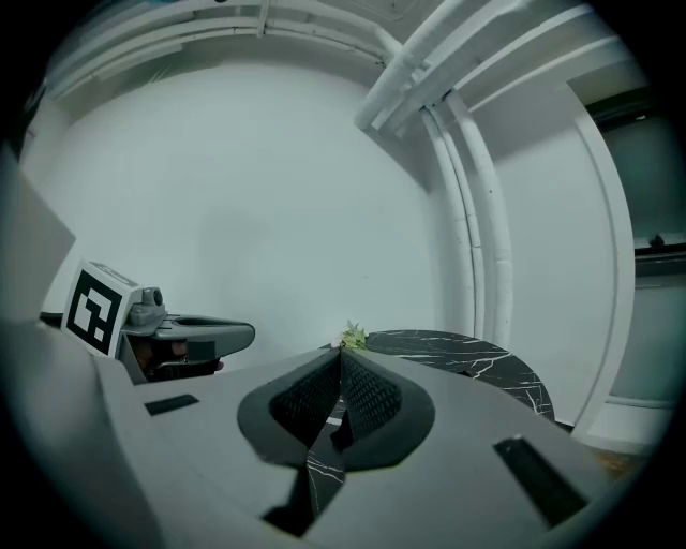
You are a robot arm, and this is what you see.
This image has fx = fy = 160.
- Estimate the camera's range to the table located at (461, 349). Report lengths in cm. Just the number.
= 47.6
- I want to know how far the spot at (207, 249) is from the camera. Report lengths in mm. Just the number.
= 516
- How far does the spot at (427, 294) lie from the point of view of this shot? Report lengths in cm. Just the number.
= 97.0
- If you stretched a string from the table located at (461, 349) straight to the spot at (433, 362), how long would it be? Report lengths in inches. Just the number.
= 5.3
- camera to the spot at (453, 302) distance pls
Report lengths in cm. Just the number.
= 94.1
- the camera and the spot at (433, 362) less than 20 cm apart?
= No.
